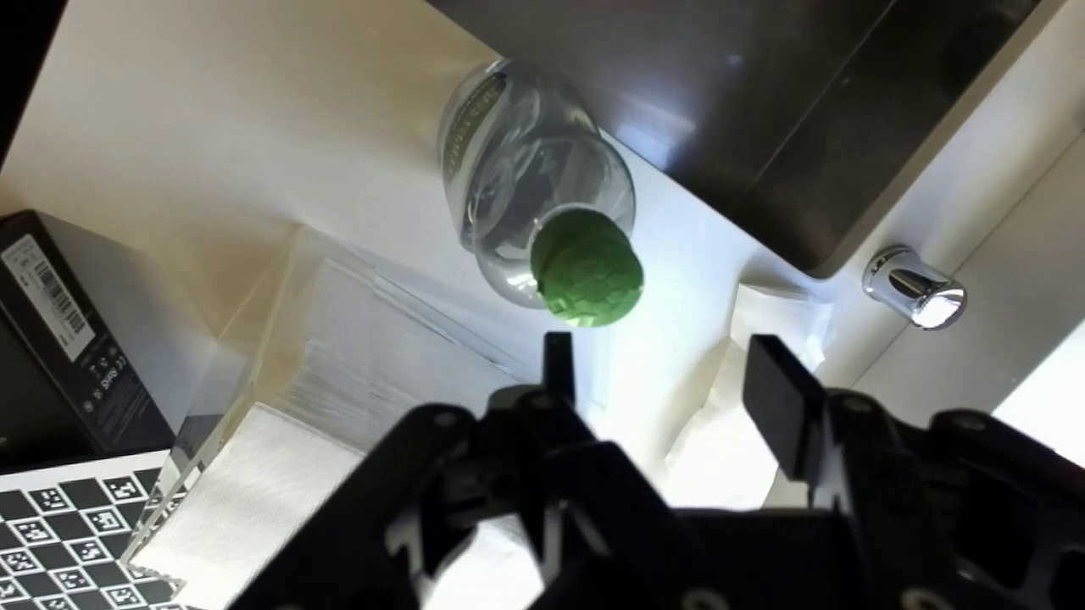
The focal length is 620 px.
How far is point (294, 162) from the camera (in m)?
0.355
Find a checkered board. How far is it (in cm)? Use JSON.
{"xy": [73, 505], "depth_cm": 32.6}
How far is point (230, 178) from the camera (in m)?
0.351
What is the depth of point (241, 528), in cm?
23.9
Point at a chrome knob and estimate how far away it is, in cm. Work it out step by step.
Position in the image: (920, 293)
Endpoints: (898, 312), (930, 267)
Size in the image = sqrt((930 - 898)^2 + (312 - 267)^2) = 55 px
Physical size ≈ 3.9 cm
Depth = focal length * physical size / size in the image = 620 * 3.9 / 55 = 44.0 cm
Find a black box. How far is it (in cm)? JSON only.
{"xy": [77, 403], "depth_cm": 32.5}
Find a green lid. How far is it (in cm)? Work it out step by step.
Position in the image: (586, 265)
Endpoints: (558, 214), (611, 322)
Size in the image = sqrt((611 - 558)^2 + (322 - 214)^2) = 120 px
Physical size ≈ 3.6 cm
Depth = focal length * physical size / size in the image = 620 * 3.6 / 120 = 18.6 cm
